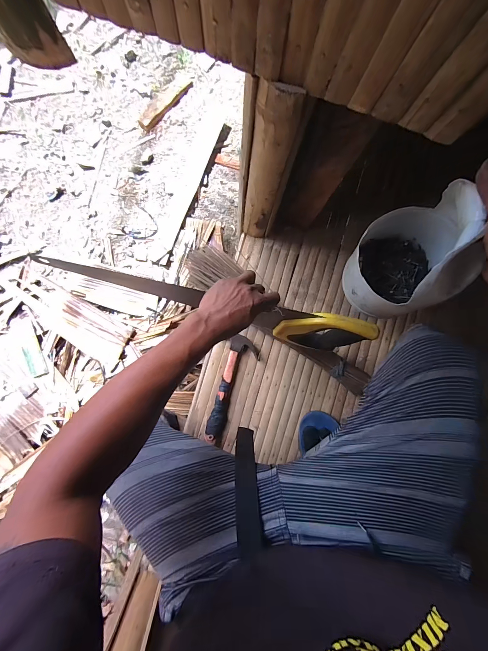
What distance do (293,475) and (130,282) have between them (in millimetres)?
428

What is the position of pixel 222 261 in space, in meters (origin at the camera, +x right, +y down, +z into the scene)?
(-0.051, -0.148, 0.638)

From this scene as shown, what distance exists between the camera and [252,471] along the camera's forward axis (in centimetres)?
41.9

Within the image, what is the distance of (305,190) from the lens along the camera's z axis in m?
0.52

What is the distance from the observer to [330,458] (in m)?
0.40

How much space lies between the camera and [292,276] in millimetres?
689

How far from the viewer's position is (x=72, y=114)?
39.99 inches

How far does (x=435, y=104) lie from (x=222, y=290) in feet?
0.99

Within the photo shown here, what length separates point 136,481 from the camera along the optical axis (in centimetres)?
42.4

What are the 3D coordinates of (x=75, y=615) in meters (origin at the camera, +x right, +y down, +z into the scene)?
(-0.101, 0.175, 0.166)

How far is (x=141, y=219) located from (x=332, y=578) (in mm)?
1053

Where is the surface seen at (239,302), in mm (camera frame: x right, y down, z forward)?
(-6, -34, 398)

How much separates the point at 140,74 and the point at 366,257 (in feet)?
3.85

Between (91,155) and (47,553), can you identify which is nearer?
(47,553)

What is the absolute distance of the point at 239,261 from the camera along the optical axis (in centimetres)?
67.8

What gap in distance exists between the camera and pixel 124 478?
428 millimetres

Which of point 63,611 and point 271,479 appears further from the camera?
point 271,479

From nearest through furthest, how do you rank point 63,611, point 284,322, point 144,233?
point 63,611, point 284,322, point 144,233

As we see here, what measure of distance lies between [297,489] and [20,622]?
32.0cm

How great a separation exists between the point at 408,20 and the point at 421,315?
2.097 ft

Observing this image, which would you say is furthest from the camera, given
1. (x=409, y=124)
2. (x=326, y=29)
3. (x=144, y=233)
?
(x=144, y=233)

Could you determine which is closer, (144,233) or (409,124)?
(409,124)

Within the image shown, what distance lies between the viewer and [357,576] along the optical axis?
0.30 m
